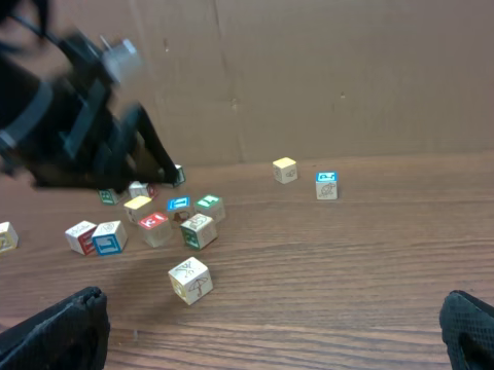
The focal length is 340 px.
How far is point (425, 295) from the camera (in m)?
0.31
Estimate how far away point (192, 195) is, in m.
0.55
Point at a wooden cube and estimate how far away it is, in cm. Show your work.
Location: (199, 230)
Edge pixels: (184, 241), (213, 221)
Apparent size = √((213 − 184)² + (241 − 221)²) = 35 px
Real size ≈ 4.5 cm
Distance from the camera = focal length × real size / apparent size = 340 × 4.5 / 35 = 43.7 cm
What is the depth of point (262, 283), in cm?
35.2
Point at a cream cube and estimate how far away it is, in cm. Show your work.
Location: (327, 178)
Edge pixels: (326, 172), (326, 198)
Apparent size = 198 − 172 = 26 px
Real size ≈ 3.9 cm
Distance from the camera = focal length × real size / apparent size = 340 × 3.9 / 26 = 51.0 cm
